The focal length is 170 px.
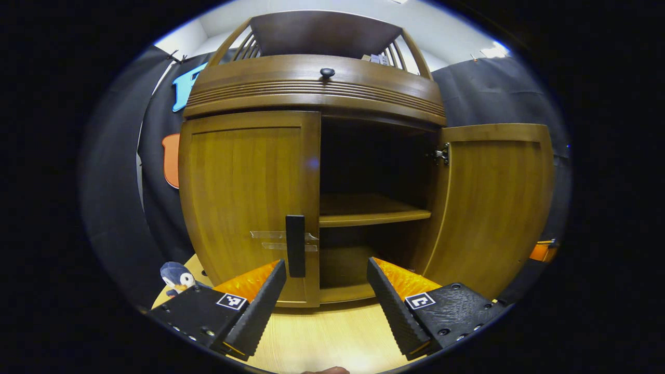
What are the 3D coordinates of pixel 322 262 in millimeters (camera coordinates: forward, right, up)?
(544, -32, -298)

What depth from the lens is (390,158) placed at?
1.671 ft

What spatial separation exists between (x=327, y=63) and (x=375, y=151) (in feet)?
1.291

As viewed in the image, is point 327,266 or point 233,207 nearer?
point 233,207

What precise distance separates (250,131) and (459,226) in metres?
0.422

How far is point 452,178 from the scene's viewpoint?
0.265 m

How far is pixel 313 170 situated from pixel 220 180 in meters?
0.157

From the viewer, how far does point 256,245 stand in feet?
0.878

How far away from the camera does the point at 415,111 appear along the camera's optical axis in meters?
0.259

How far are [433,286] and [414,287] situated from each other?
0.046 feet

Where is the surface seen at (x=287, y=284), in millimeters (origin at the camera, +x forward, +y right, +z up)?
(299, -96, -239)

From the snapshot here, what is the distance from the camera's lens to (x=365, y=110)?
9.88 inches

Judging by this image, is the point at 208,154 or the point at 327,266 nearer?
the point at 208,154

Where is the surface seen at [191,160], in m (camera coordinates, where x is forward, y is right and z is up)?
(0.205, -0.237, 0.055)

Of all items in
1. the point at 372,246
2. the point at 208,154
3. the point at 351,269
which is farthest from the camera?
the point at 372,246

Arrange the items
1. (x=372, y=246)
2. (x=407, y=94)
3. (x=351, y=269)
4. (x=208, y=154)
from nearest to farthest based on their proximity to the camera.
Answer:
(x=208, y=154) → (x=407, y=94) → (x=351, y=269) → (x=372, y=246)

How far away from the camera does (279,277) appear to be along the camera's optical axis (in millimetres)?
118

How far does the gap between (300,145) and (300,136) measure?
1.6 centimetres

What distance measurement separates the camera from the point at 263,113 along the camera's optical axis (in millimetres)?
220

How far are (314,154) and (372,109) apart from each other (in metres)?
0.133

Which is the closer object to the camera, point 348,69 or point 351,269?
point 348,69

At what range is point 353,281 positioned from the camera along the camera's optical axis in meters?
0.431

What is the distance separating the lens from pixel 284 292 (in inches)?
12.00
